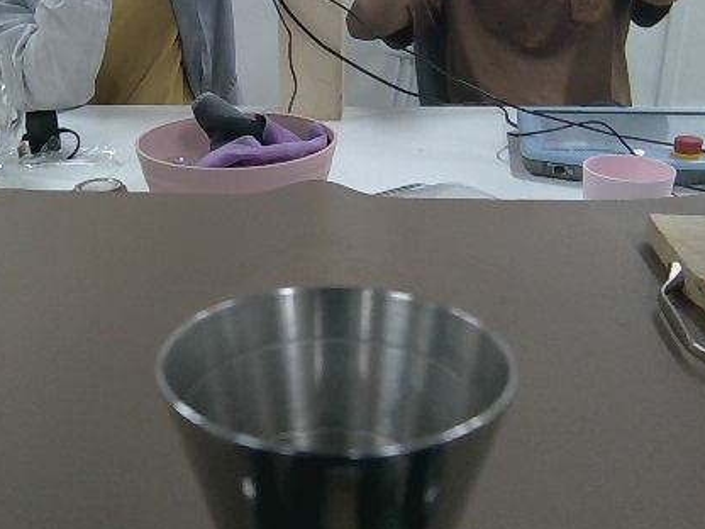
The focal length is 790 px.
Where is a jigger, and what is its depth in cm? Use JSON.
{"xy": [336, 409], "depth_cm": 17.0}
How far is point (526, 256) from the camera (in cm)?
48.2
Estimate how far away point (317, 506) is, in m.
0.12
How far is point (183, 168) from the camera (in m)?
0.68
